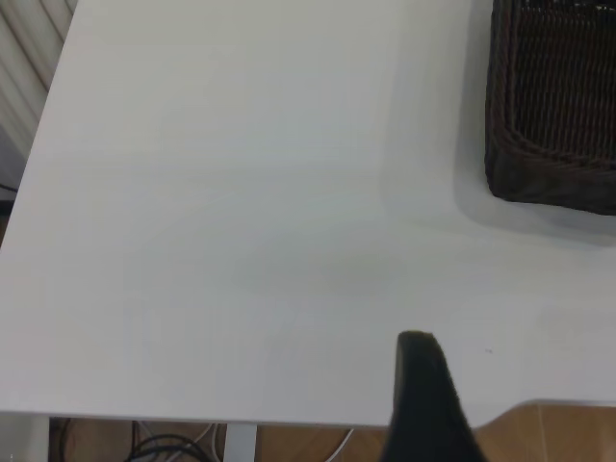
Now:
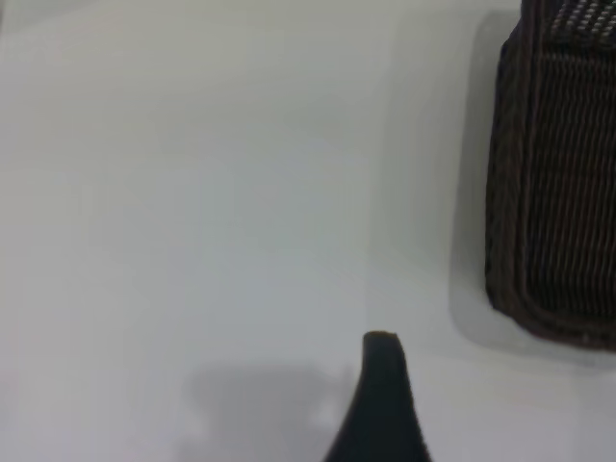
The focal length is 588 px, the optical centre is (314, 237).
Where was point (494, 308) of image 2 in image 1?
[493, 195]
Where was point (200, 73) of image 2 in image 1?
[242, 22]
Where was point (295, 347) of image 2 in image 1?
[316, 224]
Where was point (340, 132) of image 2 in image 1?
[358, 64]
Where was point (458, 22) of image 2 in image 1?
out of view
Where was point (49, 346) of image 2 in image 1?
[101, 217]
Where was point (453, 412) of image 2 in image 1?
[458, 277]
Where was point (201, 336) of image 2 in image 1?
[233, 213]
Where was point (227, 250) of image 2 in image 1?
[259, 149]
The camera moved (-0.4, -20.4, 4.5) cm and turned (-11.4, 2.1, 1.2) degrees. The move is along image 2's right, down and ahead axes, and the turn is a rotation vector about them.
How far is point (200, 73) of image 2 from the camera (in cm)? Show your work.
Same point in image 1: (242, 22)
Lens distortion: small
Corrected for the turn = (242, 22) rotated by (11.4, -2.1, -1.2) degrees = (205, -123)
Shift in y = -123 − 73 = -196 px
Pixels from centre = -123 − 237 = -360 px
Depth = (focal length × move down − pixels from centre × move ahead) / shift = (588 × (-20.4) − (-360) × 4.5) / (-196) = (-11995.2 − (-1620)) / (-196) = -10375.2 / (-196) = 52.9 cm
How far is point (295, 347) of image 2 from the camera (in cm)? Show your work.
Same point in image 1: (316, 224)
Lens distortion: small
Corrected for the turn = (316, 224) rotated by (11.4, -2.1, -1.2) degrees = (293, 105)
Shift in y = 105 − 347 = -242 px
Pixels from centre = 105 − 237 = -132 px
Depth = (focal length × move down − pixels from centre × move ahead) / shift = (588 × (-20.4) − (-132) × 4.5) / (-242) = (-11995.2 − (-594)) / (-242) = -11401.2 / (-242) = 47.1 cm
